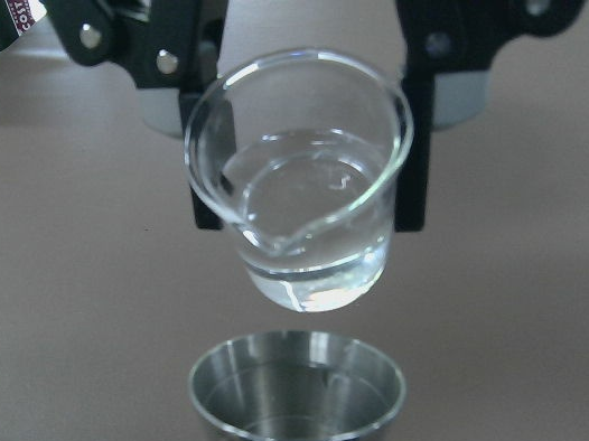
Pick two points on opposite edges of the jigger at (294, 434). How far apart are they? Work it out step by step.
Actual span ≈ 3.7 cm
Edge pixels: (207, 434), (382, 434)
Apparent span = 382 - 207 = 175 px
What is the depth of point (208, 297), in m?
0.400
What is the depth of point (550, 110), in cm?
55.7
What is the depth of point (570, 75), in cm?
60.9
